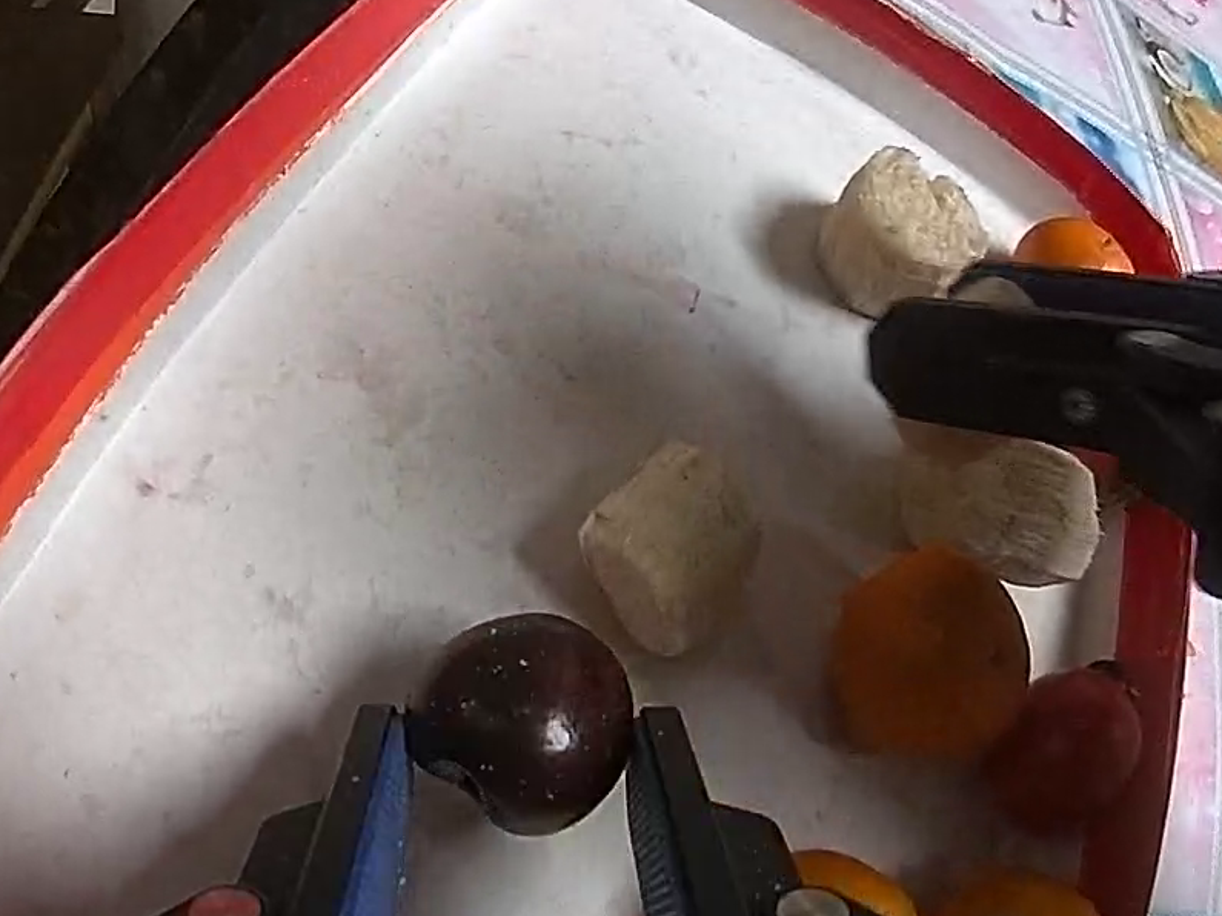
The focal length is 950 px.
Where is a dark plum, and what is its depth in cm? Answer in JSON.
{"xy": [524, 707], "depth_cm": 11.0}
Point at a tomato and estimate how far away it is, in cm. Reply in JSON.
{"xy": [1070, 749], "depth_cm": 14.3}
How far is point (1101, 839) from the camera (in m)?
0.15
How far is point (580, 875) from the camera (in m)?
0.14
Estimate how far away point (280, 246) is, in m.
0.17
